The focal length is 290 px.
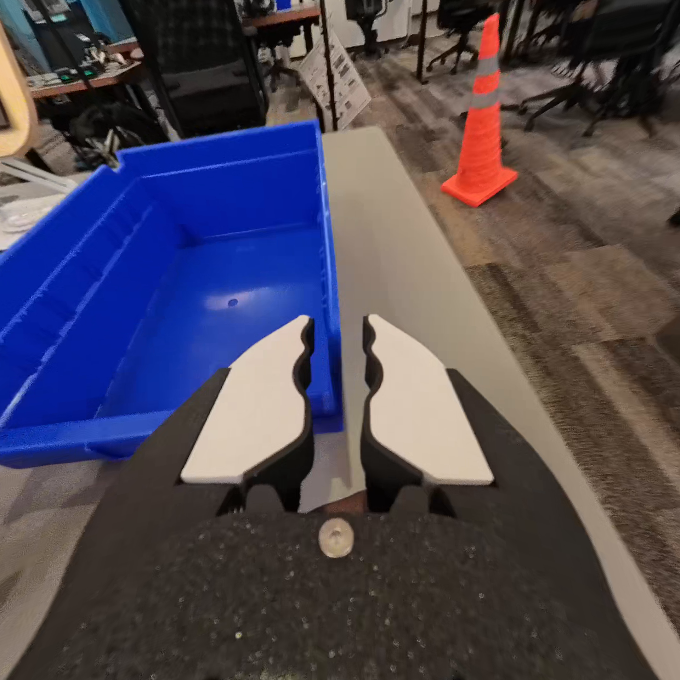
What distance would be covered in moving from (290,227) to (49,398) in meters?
0.281

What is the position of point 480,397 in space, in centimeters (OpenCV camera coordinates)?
(4.1, 1.7, 8.3)

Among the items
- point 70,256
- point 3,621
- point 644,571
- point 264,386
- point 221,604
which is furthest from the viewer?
point 644,571

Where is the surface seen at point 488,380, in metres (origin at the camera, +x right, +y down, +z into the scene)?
(0.107, 0.029, 0.206)

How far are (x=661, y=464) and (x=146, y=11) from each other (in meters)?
2.480

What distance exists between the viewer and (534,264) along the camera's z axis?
1.299 metres

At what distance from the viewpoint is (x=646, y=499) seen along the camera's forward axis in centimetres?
73.3

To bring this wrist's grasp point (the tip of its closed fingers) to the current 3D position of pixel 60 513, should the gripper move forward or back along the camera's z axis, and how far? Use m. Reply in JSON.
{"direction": "forward", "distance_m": 0.038}

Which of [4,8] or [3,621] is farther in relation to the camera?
[4,8]

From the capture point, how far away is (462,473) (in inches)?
2.50

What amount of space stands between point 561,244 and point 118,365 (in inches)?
68.17

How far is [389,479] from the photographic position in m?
0.071

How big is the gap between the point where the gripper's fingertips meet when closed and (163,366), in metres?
0.186

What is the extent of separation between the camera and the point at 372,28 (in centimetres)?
404.3

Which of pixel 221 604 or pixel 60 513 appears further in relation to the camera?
pixel 60 513

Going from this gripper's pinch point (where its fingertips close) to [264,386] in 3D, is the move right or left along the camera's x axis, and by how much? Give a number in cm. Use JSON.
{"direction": "left", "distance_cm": 2.2}

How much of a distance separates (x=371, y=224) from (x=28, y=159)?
3267 mm

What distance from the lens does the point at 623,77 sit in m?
2.027

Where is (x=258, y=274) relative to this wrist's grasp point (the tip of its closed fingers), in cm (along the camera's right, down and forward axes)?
(-8.8, -6.2, 16.7)

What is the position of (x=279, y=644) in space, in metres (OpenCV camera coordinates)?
(-0.008, 0.041, 0.038)

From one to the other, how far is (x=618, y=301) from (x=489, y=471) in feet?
4.938

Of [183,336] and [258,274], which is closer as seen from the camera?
[183,336]

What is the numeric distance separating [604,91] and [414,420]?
129.32 inches

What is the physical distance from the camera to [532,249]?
4.460 feet

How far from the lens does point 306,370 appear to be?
0.102 m

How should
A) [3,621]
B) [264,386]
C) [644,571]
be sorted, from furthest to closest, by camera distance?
[644,571] → [3,621] → [264,386]

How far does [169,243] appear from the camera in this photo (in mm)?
340
